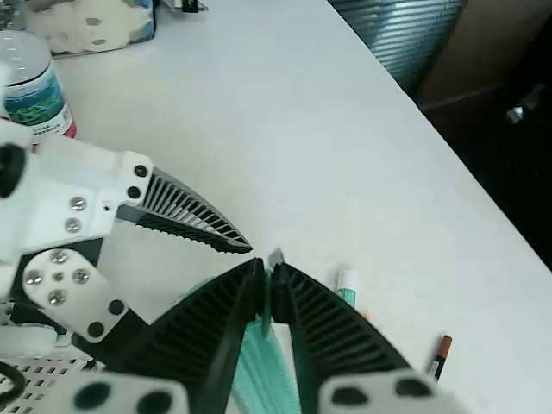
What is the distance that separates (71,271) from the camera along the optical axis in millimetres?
148

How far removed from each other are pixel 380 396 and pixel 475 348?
41.3 cm

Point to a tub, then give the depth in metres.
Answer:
(90, 21), 0.447 metres

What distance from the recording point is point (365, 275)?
0.434 meters

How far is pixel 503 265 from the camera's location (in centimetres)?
48.6

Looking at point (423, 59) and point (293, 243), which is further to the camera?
point (423, 59)

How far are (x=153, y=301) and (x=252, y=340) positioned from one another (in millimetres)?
248

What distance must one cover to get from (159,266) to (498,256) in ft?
1.328

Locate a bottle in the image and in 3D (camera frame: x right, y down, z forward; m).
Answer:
[30, 86], at (-0.205, -0.097, 0.313)

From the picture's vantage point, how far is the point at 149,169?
18.4cm

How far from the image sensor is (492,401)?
399 millimetres

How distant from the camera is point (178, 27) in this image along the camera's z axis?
55.8 centimetres

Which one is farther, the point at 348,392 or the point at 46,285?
the point at 46,285

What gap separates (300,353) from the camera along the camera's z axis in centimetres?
9.6

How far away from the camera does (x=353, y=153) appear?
521 mm

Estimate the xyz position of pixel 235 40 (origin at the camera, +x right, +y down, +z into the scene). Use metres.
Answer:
(-0.073, -0.245, 0.574)

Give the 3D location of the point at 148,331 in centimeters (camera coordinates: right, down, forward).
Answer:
(-3.4, 3.1, 9.7)

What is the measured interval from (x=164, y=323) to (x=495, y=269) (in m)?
0.480
